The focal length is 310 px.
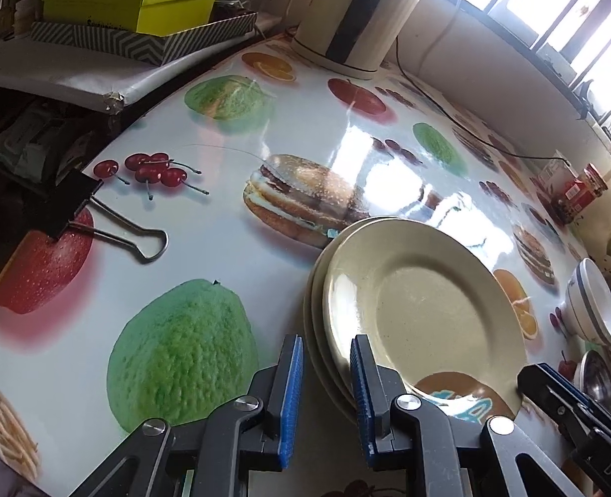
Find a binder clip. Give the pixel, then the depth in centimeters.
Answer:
(116, 226), 15.6 centimeters

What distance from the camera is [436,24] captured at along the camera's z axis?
47.1 centimetres

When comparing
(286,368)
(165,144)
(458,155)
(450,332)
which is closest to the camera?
(286,368)

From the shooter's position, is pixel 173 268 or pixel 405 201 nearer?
pixel 173 268

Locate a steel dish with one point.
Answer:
(599,375)

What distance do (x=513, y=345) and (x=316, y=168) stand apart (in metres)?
0.20

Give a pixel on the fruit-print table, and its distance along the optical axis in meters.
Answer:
(206,256), 0.167 meters

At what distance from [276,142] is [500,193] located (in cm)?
32.8

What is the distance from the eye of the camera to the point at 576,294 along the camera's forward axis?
9.37 inches

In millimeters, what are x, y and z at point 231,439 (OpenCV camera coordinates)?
(-18, 45, 61)

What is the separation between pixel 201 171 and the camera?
0.20m

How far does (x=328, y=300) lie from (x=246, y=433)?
7.2 cm

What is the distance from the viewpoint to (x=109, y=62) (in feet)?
0.82

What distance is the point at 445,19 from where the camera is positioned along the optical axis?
45.4cm

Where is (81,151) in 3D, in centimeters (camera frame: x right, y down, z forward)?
(-39.5, -17.5, 41.4)

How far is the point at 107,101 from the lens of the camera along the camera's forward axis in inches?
8.60

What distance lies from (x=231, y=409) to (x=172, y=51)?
35.5 centimetres

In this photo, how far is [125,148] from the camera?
189 millimetres

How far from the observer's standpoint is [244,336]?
150 millimetres

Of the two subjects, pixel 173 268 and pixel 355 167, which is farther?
pixel 355 167
